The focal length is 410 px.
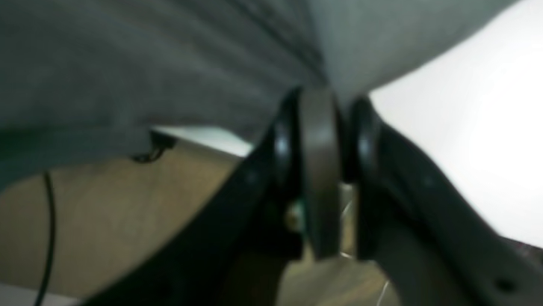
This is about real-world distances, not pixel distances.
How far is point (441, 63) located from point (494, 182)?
5.3 centimetres

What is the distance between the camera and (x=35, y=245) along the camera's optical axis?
1.17 m

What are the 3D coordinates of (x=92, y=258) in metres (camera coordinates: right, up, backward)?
(-0.459, -0.277, -1.177)

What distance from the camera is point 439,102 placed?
0.13 meters

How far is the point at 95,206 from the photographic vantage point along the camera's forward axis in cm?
109.0

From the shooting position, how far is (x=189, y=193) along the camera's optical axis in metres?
1.05

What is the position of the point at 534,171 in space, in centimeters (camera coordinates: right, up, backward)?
(9.7, -0.7, -13.8)

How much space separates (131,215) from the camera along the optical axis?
3.596ft

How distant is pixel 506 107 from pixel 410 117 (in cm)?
3.3

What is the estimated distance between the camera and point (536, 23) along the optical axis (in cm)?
11.3

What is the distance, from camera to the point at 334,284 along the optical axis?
1.18 meters

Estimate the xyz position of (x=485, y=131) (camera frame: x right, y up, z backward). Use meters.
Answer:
(0.074, 0.008, -0.132)

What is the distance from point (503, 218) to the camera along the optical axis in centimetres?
15.0

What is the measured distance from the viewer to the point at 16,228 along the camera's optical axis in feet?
3.78
